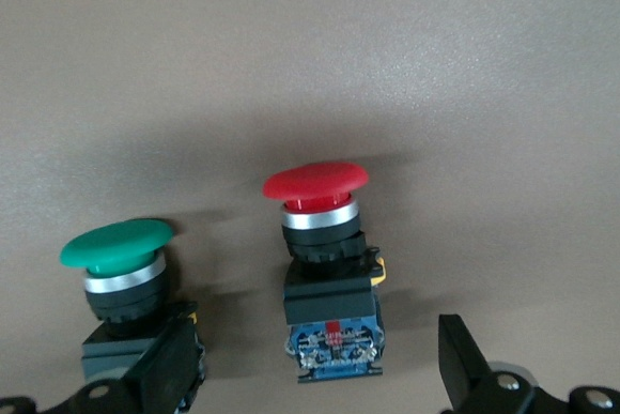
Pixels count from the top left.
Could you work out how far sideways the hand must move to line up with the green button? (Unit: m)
left 0.07
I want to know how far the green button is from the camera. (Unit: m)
0.15
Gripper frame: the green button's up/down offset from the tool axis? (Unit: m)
up 0.03
